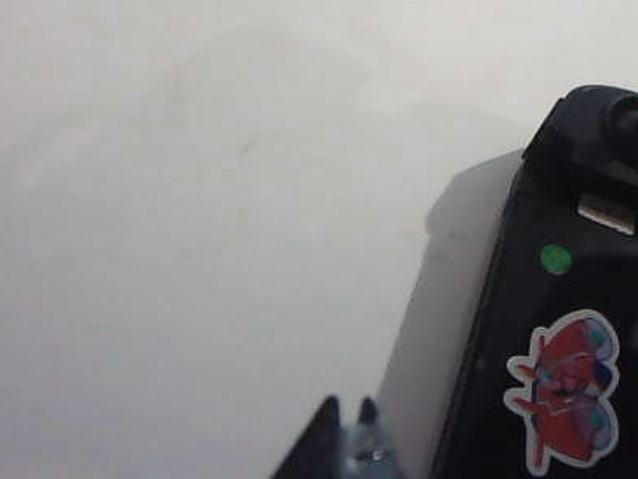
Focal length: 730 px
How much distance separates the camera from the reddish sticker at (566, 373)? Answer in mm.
213mm
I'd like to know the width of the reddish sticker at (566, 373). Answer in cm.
3.2cm
